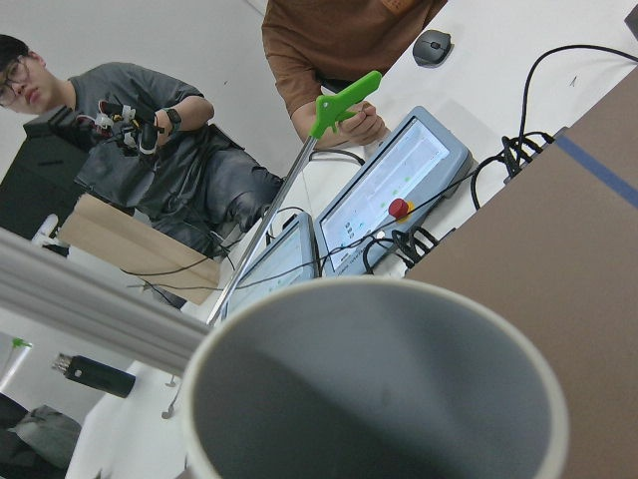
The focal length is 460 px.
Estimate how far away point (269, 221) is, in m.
0.944
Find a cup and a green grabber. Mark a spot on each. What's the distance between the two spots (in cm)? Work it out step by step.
Cup: at (355, 376), depth ≈ 17.3 cm
Green grabber: at (333, 107), depth ≈ 80.9 cm
Difference across the image ≈ 28.2 cm
Depth difference = 80.9 − 17.3 = 63.6 cm
Straight-line distance = √(difference across the image² + depth difference²) = √(28.2² + 63.6²) = 69.6 cm
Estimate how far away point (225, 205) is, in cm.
139.1
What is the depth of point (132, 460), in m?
1.090
